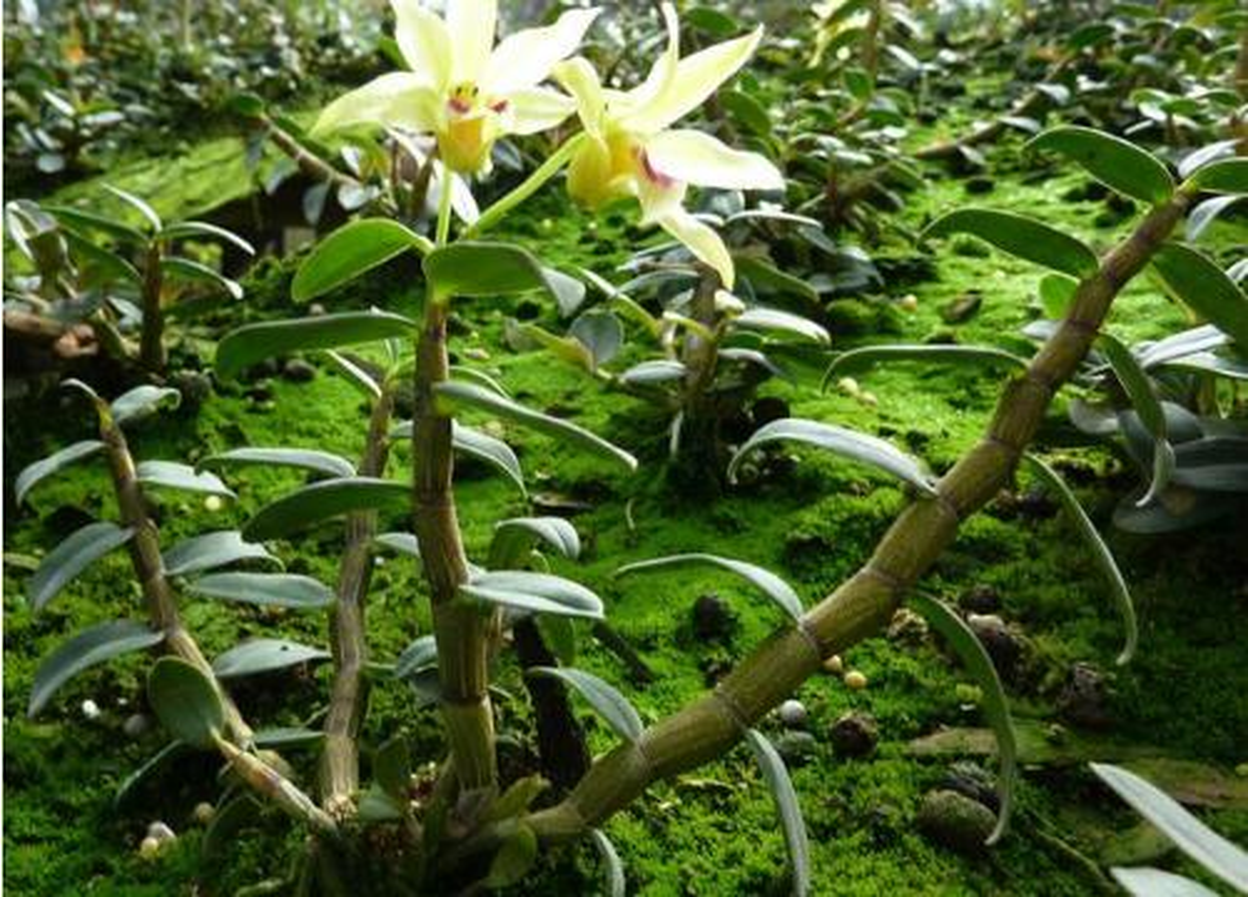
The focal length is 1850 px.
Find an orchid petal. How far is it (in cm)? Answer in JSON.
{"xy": [688, 83], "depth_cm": 26.2}
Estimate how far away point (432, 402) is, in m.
0.262
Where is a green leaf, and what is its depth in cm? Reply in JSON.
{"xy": [987, 691], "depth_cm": 28.2}
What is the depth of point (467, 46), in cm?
25.8
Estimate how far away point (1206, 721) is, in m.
0.348
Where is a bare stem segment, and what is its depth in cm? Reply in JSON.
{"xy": [873, 576], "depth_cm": 28.5}
